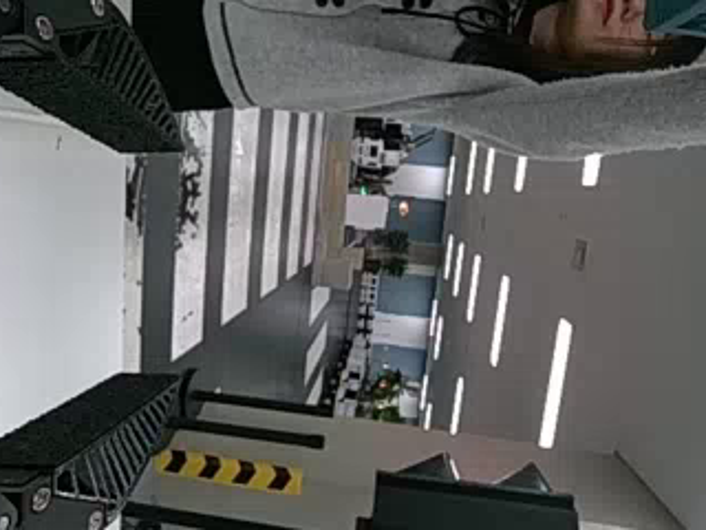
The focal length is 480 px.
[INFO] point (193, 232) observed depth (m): 2.70
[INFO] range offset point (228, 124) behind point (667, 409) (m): 0.44
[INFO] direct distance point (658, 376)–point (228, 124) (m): 2.97
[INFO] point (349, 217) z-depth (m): 8.99
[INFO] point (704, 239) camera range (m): 2.45
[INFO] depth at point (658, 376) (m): 2.71
